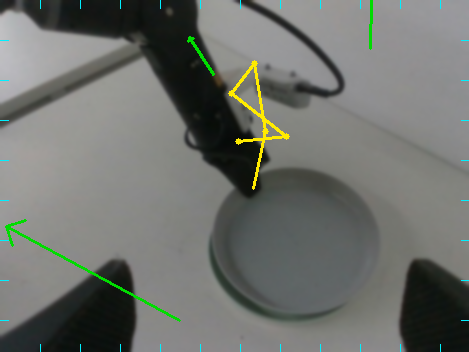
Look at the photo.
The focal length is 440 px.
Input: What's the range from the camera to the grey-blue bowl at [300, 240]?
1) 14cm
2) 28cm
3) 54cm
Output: 3
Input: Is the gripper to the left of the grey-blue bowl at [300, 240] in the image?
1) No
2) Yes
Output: 2
